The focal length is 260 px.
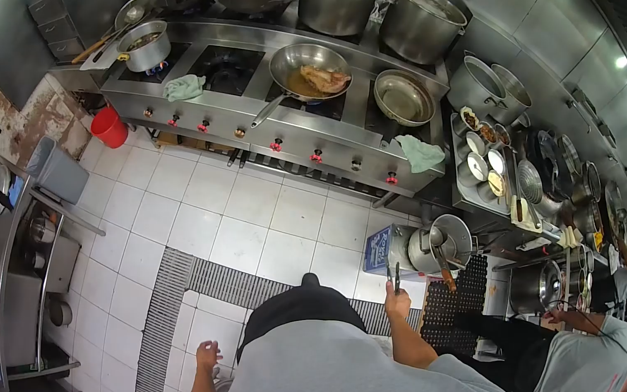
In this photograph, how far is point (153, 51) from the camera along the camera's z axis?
0.835 metres

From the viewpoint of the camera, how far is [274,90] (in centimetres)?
94.2

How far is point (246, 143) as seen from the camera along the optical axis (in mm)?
1157

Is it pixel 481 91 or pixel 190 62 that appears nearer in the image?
pixel 481 91

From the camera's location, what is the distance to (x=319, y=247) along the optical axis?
5.072 feet

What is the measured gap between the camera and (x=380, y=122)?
3.362 ft

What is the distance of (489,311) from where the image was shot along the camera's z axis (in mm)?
1531

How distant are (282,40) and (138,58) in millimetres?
704

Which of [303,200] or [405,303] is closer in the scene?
[405,303]

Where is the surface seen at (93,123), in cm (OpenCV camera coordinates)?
(-164.9, -55.8, 132.5)

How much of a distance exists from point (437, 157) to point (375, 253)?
689 mm

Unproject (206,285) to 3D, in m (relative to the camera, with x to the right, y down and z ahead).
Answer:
(-0.645, 0.546, 1.378)

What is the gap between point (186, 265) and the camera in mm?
1391

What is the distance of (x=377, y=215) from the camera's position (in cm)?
170.6

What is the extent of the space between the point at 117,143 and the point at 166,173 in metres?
0.532

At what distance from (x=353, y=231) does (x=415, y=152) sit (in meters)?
0.813

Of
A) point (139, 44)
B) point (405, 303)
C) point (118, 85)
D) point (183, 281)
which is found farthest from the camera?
point (183, 281)

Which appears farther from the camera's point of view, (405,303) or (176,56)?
(176,56)

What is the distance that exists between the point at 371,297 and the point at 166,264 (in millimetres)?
1299

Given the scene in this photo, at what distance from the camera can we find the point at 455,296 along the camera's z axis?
1563mm

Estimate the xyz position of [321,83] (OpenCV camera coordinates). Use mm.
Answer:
(33, -442, 930)

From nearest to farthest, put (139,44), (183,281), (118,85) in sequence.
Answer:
1. (139,44)
2. (118,85)
3. (183,281)

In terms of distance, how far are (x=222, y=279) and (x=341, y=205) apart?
893 mm
